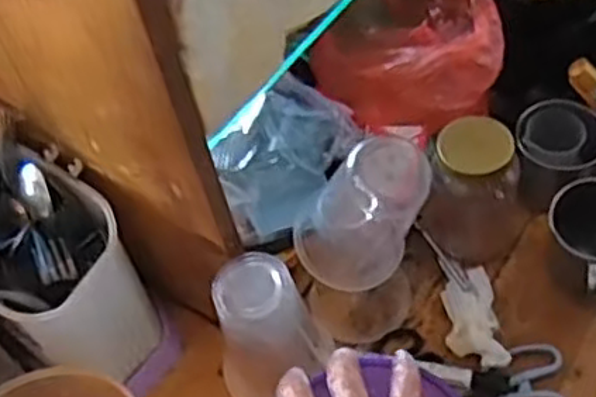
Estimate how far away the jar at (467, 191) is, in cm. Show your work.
Endpoints: (472, 115), (472, 266)
Actual size ≈ 13.4 cm
Size in the image = 266 - 115 = 151 px
Focal length ≈ 850 px
Distance = focal length × actual size / size in the image = 850 × 13.4 / 151 = 75.4 cm
